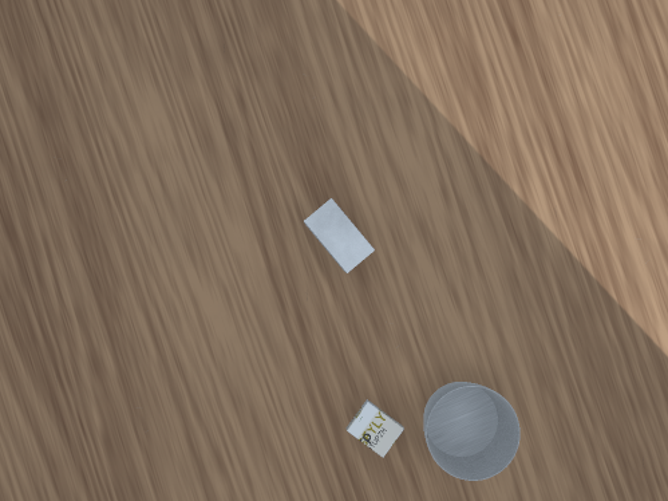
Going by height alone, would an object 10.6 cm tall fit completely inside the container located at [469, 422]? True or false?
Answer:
false
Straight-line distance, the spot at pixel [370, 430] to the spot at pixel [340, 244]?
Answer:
23.0 cm
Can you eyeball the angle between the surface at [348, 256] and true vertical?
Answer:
90 deg
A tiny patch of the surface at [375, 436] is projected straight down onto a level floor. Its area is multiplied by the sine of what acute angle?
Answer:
90 deg
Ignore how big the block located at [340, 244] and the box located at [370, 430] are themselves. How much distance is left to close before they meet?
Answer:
15.6 cm
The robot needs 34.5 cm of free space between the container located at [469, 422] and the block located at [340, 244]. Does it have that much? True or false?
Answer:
false
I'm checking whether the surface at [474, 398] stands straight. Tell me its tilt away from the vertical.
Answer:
90 deg
